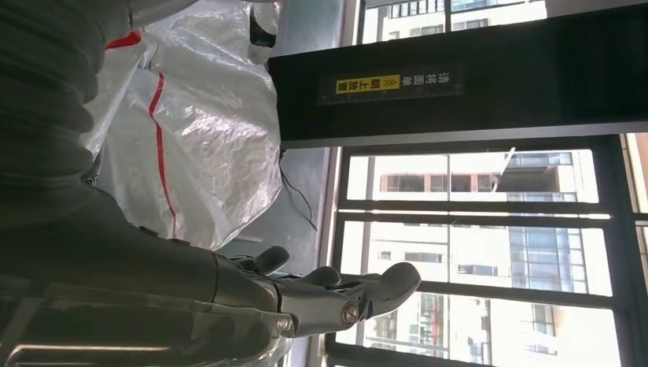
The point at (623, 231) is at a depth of 223 cm.
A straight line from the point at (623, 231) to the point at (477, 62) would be 259 cm long.
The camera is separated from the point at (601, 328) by 212 cm.
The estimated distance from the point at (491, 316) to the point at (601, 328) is 64 cm.
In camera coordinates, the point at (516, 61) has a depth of 42 cm.
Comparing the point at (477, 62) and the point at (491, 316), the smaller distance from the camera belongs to the point at (477, 62).
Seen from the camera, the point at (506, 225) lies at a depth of 259 cm.
